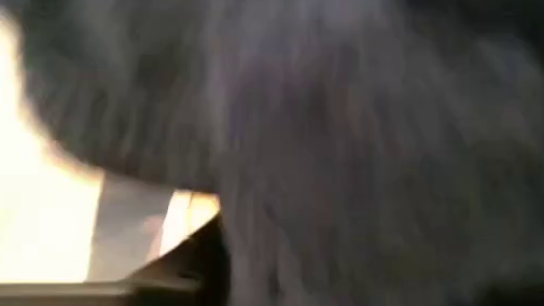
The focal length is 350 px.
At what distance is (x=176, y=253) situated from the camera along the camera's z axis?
2.63 inches

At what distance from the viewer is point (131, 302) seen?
0.122 feet

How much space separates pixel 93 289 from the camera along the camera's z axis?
1.35 inches

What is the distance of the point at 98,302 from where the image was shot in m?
0.035

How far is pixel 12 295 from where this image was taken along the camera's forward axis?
1.39 inches

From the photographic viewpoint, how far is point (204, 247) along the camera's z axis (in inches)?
2.74

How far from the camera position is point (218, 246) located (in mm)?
70

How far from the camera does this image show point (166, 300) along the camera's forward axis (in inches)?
1.85
